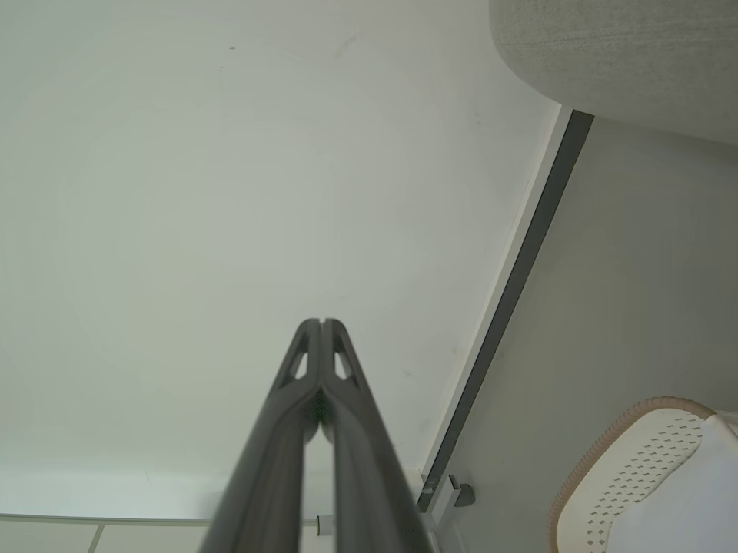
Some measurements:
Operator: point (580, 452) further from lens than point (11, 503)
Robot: No.
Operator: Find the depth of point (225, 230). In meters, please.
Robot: About 0.668 m.
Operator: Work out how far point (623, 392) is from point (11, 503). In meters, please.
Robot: About 1.579 m.
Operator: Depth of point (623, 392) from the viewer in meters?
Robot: About 0.580 m.
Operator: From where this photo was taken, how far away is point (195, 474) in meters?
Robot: About 0.971 m.
